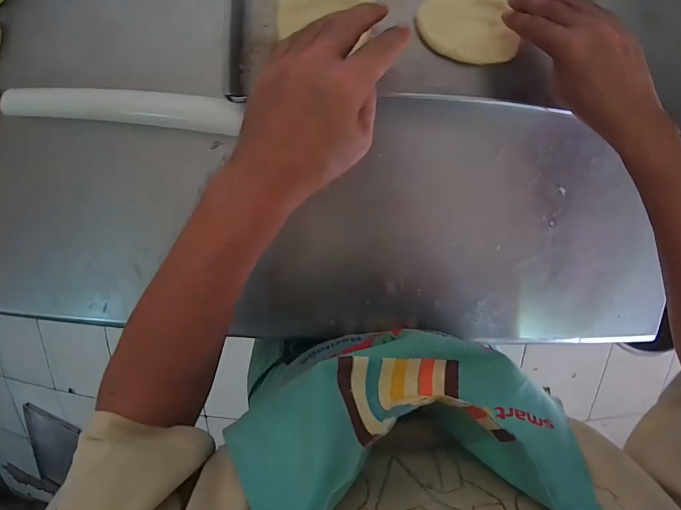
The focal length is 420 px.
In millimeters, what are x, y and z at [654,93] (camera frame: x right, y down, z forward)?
(232, -127, 230)

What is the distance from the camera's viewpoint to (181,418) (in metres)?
0.269

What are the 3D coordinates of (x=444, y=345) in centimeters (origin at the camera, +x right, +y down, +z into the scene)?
(7.9, 6.9, 30.6)

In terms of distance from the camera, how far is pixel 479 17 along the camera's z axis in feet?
1.041

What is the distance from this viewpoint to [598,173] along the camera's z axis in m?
0.354

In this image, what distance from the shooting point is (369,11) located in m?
0.260

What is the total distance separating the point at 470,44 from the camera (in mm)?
324

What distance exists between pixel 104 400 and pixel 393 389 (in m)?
0.215

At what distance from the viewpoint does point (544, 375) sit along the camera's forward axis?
1.482m

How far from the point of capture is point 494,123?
1.149 ft

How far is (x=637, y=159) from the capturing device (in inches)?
9.39

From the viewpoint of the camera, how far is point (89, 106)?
1.116ft

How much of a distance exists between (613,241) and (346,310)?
11.49 inches

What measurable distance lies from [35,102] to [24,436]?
2.354m

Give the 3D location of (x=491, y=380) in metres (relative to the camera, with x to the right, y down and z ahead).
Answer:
(0.111, 0.093, 0.285)
